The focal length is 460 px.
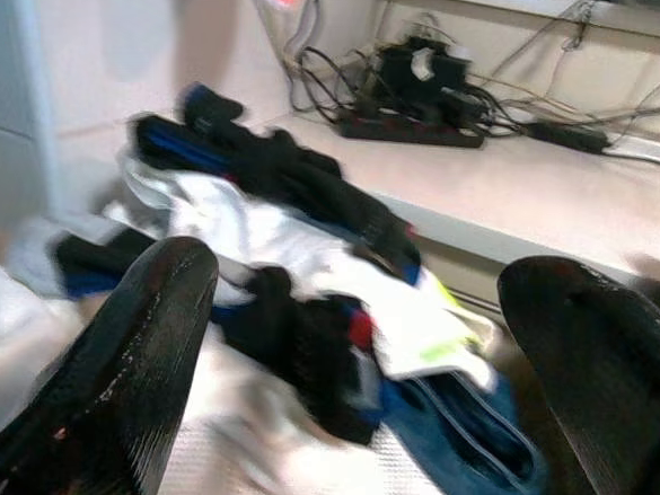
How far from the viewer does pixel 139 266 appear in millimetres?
80

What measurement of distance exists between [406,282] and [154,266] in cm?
22.5

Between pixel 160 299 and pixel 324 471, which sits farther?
pixel 324 471

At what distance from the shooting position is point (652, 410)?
0.208ft

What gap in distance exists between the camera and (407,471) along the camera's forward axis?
0.233m

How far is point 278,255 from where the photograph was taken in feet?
0.904

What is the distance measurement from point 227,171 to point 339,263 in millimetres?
93

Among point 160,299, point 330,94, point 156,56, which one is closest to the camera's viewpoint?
point 160,299

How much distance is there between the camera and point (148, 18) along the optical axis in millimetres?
402

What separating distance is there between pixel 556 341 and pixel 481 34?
903 mm

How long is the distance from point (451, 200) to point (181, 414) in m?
0.488

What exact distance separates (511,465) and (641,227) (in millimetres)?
417

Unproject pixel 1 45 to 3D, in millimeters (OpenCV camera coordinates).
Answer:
(-239, -147, 329)

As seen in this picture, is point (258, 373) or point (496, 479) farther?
point (496, 479)

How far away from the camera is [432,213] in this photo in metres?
0.503

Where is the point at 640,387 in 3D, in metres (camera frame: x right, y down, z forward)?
(0.044, 0.020, 0.065)

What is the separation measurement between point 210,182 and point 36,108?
17.2 centimetres

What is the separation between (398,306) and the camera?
269 millimetres

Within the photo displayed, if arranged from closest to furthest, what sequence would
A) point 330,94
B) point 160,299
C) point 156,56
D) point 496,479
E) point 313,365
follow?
1. point 160,299
2. point 313,365
3. point 496,479
4. point 156,56
5. point 330,94

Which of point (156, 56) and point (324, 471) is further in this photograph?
point (156, 56)

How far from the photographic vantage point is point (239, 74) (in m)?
0.557

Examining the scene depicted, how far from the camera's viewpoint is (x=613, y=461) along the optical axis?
0.231 feet

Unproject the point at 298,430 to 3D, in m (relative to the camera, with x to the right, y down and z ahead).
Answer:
(-0.015, 0.083, 0.210)
